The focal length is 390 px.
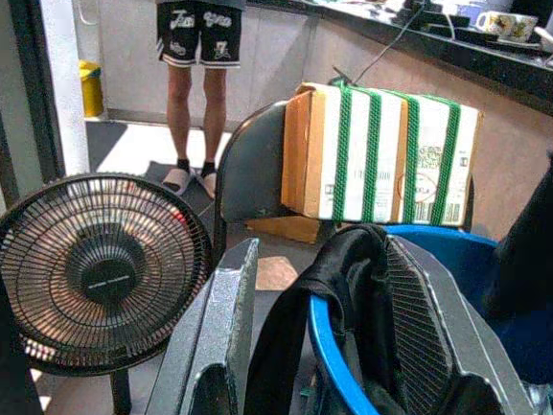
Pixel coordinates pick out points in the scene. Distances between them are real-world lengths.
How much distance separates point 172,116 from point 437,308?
1.443 m

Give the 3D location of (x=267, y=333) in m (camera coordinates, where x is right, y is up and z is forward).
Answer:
(-0.008, -0.115, 0.354)

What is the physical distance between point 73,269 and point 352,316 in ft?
1.419

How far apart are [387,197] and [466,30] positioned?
804 mm

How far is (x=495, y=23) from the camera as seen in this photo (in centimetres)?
116.6

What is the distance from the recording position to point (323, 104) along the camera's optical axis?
0.463m

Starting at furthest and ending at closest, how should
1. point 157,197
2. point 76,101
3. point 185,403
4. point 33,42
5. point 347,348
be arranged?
1. point 76,101
2. point 33,42
3. point 157,197
4. point 347,348
5. point 185,403

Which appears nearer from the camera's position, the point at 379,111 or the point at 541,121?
the point at 379,111

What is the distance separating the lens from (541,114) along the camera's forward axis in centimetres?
63.0

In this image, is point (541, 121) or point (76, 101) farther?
point (76, 101)

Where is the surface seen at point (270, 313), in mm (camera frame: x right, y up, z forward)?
(-5, -96, 349)

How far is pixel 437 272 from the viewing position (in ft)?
0.282

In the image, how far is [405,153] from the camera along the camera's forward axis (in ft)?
1.619

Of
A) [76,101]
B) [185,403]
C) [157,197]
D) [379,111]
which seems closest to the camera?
[185,403]

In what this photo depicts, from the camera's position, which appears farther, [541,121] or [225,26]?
[225,26]

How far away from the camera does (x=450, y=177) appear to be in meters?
0.513

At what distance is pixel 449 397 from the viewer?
0.224ft

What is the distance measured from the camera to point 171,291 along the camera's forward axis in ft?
2.072

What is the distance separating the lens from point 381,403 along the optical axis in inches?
13.74

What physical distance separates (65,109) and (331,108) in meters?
0.864

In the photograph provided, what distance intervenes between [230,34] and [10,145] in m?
0.777

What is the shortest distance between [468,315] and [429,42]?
1014mm

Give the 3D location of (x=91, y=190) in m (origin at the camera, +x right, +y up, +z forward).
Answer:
(-0.261, 0.024, 0.542)
